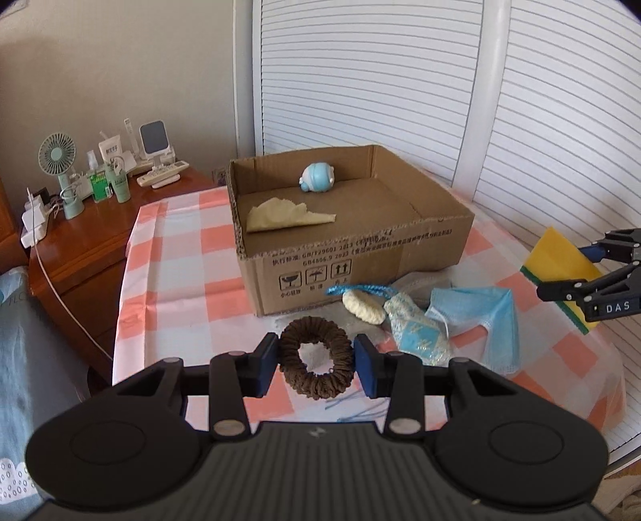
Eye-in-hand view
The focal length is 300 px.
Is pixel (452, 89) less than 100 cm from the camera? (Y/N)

Y

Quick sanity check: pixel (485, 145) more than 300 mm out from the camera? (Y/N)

Y

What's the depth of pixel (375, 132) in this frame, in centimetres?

Approximately 64.9 cm

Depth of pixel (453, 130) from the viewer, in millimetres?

Approximately 505 mm

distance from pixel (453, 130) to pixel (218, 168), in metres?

Approximately 0.805 m

